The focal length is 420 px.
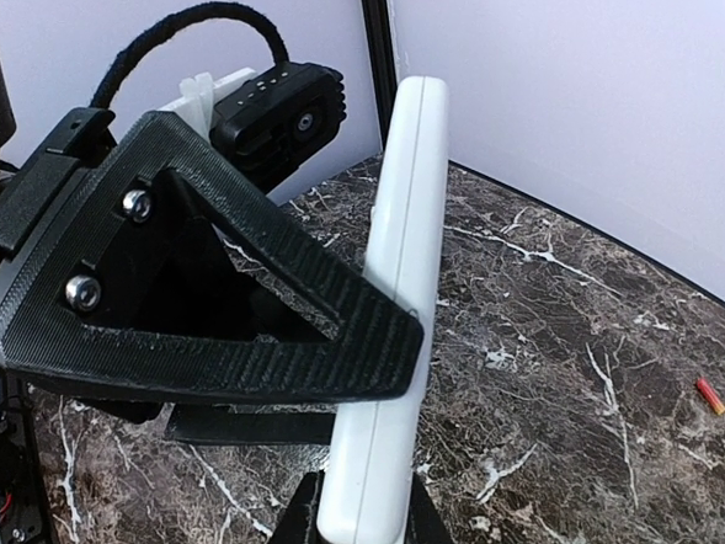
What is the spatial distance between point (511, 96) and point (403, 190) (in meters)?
0.523

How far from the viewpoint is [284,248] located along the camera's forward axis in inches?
3.18

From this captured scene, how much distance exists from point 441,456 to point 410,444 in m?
0.284

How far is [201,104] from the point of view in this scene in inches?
5.22

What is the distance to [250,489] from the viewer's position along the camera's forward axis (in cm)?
32.0

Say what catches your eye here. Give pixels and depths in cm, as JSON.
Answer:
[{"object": "small reddish battery", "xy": [710, 396], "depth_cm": 29.6}]

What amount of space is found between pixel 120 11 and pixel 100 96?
0.445 metres

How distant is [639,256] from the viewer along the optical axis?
0.454 metres

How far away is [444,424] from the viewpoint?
34.5 cm

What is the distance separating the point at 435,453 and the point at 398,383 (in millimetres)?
291

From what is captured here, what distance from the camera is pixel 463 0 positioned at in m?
0.488

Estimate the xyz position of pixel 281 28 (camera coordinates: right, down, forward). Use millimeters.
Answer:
(-118, -355, 539)

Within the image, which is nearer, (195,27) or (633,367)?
(633,367)

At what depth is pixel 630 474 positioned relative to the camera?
0.904ft

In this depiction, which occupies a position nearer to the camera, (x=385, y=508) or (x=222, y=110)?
(x=385, y=508)

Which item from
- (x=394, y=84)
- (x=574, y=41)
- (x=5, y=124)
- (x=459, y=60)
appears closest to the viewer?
(x=5, y=124)

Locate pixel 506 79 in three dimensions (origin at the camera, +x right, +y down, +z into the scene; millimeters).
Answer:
(197, -263, 514)

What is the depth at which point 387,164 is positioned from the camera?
4.04 inches
